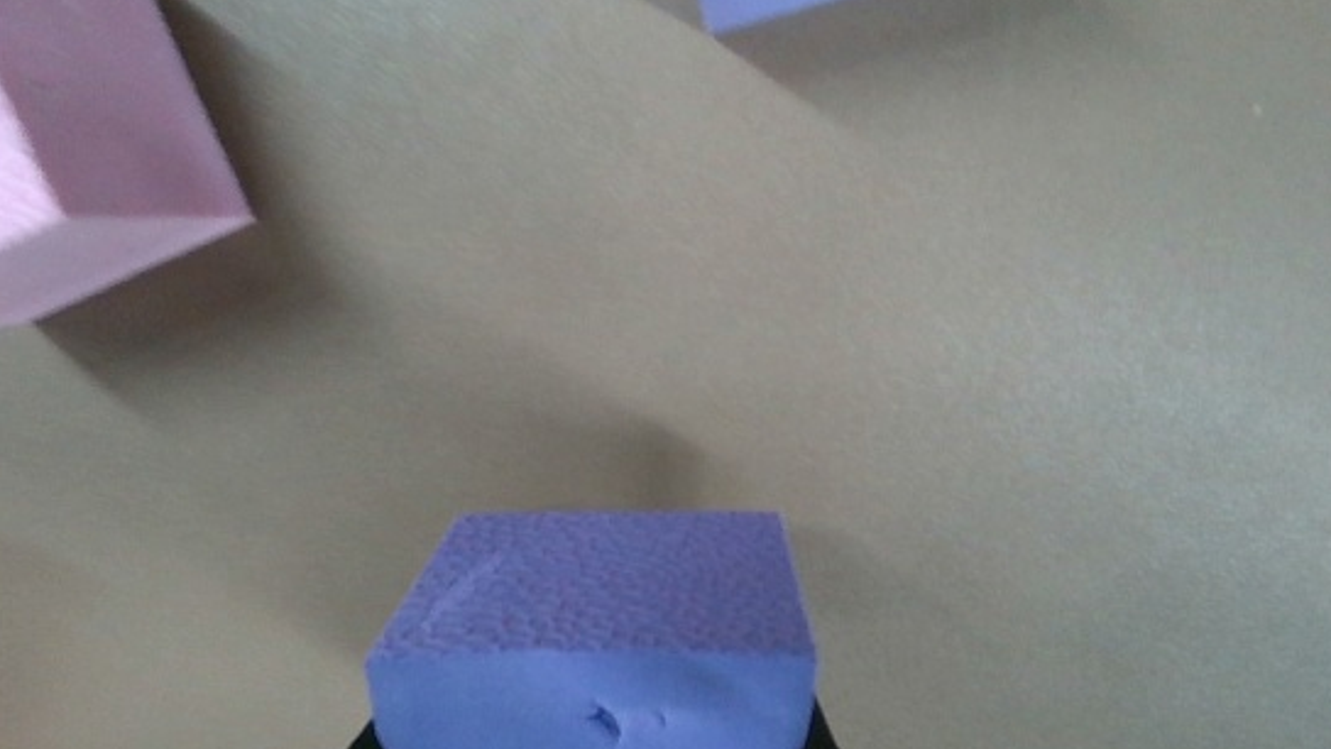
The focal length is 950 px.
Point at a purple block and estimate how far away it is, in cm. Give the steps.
Pixel: (595, 679)
Edge pixels: (382, 737), (803, 737)
Span in pixels = 803 - 382 = 421 px
Real span ≈ 5.7 cm
Depth = focal length * real span / span in pixels = 950 * 5.7 / 421 = 12.9 cm
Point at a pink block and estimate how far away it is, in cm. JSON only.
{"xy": [52, 165], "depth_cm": 14.8}
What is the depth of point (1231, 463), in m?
0.202
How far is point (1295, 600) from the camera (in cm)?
20.5
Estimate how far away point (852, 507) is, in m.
0.208
